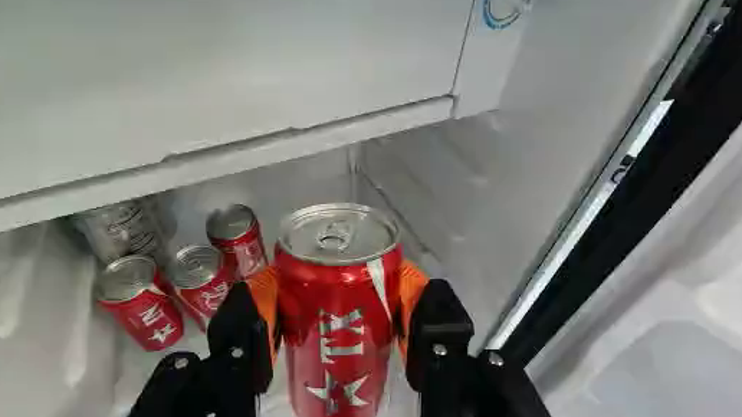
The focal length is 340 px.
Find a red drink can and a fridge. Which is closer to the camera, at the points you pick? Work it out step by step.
Red drink can: pixel (203, 279), depth ≈ 32.6 cm
Fridge: pixel (446, 49), depth ≈ 23.3 cm
Comparison: 23.3 < 32.6
Closer to the camera: fridge
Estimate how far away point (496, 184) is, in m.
0.315
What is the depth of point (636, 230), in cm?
21.9
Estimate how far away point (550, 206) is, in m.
0.271
